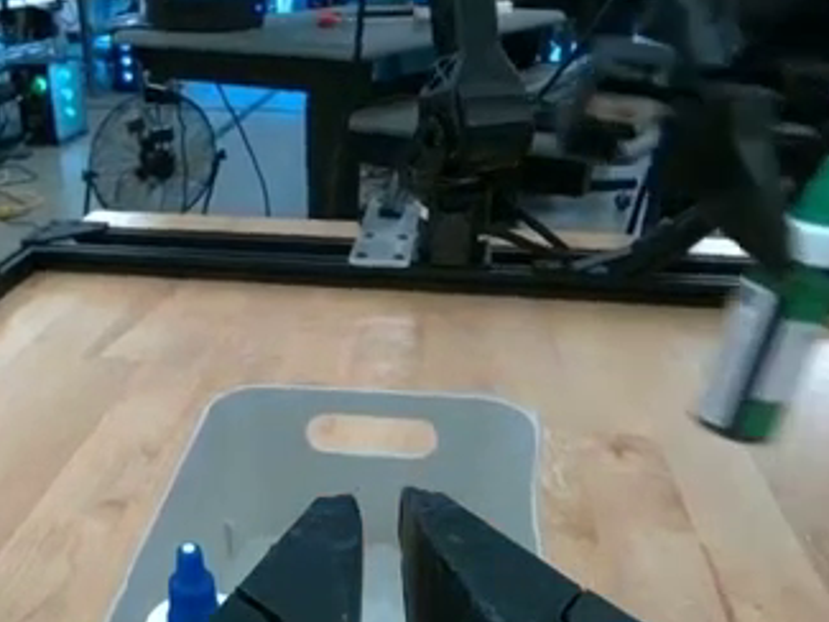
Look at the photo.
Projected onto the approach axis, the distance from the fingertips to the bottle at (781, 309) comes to 9 inches.
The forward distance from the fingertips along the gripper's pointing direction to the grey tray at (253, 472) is 10 inches.
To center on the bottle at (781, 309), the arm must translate right.
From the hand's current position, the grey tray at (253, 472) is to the left.
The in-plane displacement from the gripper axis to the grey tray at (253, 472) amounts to 1 inch left and 5 inches down.
